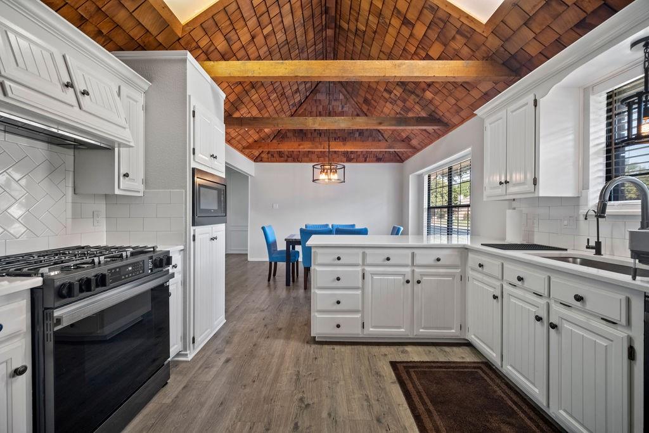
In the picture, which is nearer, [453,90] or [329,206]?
[453,90]

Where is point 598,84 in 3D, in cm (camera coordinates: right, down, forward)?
(182, -88, 198)

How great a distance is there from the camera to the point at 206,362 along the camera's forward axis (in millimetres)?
2275

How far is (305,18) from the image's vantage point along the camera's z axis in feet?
11.9

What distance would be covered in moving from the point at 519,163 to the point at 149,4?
2.98 m

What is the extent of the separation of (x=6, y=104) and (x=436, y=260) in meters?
2.75

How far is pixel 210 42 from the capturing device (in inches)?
110

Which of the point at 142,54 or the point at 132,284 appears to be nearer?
the point at 132,284

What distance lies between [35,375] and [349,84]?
563 centimetres

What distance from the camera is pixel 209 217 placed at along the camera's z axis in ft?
8.51

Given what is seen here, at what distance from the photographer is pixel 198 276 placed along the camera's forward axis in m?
2.43

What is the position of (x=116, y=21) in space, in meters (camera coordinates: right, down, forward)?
(-1.45, -1.36, 2.08)

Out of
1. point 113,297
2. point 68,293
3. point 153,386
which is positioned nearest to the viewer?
point 68,293

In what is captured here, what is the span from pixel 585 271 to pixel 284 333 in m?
2.33

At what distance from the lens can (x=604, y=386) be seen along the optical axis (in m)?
1.27

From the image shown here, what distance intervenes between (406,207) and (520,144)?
15.6 feet

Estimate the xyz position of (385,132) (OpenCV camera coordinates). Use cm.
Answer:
(133, -184, 657)

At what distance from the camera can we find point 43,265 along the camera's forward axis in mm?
1316

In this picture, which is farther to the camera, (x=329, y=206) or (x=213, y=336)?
(x=329, y=206)

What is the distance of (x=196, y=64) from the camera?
96.3 inches

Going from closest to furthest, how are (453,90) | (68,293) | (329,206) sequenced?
(68,293) → (453,90) → (329,206)

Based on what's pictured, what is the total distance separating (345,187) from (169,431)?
20.8 feet

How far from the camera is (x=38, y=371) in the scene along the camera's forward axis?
1130mm
